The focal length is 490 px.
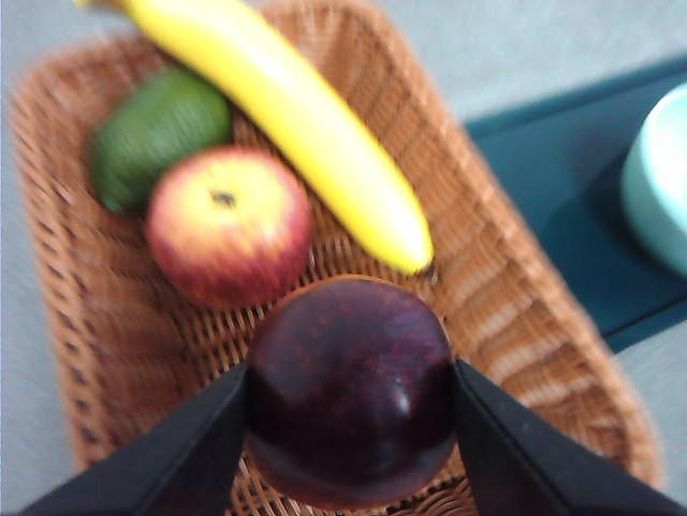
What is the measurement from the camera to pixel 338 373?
0.104 metres

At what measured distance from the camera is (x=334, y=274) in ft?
0.848

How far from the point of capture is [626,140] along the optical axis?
0.321 metres

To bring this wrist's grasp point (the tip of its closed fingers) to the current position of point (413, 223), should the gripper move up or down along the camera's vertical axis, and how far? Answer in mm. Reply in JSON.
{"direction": "up", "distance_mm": 47}

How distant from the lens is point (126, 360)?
20.0cm

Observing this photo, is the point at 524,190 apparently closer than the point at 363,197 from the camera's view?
No

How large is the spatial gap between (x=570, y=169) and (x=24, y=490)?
1.107ft

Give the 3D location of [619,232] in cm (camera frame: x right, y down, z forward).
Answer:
(15.9, -1.5, 29.0)

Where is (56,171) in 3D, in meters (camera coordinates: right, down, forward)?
(-0.133, -0.039, 0.220)

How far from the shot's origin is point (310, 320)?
113 millimetres

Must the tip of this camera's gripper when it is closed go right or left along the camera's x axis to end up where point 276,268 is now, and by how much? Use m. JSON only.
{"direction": "left", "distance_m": 0.032}

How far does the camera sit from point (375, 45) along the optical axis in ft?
0.875

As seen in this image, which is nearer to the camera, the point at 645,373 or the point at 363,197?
the point at 363,197

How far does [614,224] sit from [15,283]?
336mm

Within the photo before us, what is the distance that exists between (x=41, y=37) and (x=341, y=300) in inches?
13.22

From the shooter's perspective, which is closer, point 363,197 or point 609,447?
point 609,447

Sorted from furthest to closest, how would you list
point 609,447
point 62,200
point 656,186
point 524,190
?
1. point 524,190
2. point 656,186
3. point 62,200
4. point 609,447

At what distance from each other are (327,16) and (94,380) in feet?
0.712

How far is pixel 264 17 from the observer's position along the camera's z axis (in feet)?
0.845

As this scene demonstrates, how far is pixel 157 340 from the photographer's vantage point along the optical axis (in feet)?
0.736

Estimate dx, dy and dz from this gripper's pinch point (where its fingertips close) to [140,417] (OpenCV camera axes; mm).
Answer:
(-84, 32, 68)

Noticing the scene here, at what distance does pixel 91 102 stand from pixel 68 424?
0.533 feet

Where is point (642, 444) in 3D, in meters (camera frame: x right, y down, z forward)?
(0.107, 0.069, 0.180)

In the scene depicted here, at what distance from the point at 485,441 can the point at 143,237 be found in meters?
0.208

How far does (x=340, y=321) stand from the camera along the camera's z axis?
11.1 centimetres

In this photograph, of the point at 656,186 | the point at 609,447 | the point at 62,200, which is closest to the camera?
the point at 609,447

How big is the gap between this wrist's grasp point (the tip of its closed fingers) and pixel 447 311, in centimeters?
13.6
